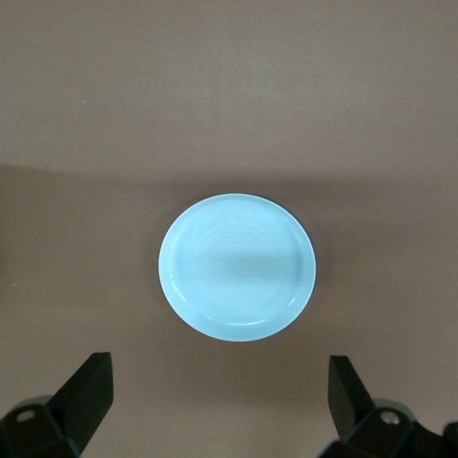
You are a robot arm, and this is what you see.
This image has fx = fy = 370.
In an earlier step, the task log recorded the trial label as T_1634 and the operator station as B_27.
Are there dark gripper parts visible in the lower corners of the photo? Yes, in both corners.
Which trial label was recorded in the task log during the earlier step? The recorded trial label was T_1634.
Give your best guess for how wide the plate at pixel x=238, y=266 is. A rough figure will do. My estimate is 19 centimeters.
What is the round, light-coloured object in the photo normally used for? Serving food
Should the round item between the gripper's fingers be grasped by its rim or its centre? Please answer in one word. Rim
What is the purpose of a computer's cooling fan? A cooling fan moves air through the computer to carry heat away from its components.
